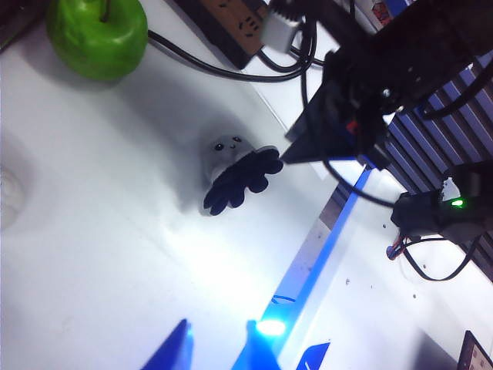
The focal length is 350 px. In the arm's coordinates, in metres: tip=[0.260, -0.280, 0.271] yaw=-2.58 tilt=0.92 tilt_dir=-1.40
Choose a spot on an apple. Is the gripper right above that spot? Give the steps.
Apple: at (98, 36)
Going straight down, the gripper lands at: (112, 307)
Offset right in the image ≈ -0.048 m
Offset up in the image ≈ 0.204 m
Image right, in the arm's axes = (cos(yaw), sin(yaw)) = (cos(-2.58), sin(-2.58)) = (-0.846, -0.533)
Image up, in the arm's axes = (-sin(yaw), cos(yaw)) = (0.533, -0.846)
Move = offset right * image right + offset up * image up = -0.048 * (-0.846, -0.533) + 0.204 * (0.533, -0.846) = (0.149, -0.147) m
Target = tip + move = (0.260, -0.280) + (0.149, -0.147) = (0.409, -0.427) m
Distance to move = sqrt(0.149^2 + (-0.147)^2) = 0.209 m
Lined up (within 0.02 m)? 0.209 >= 0.02, so no
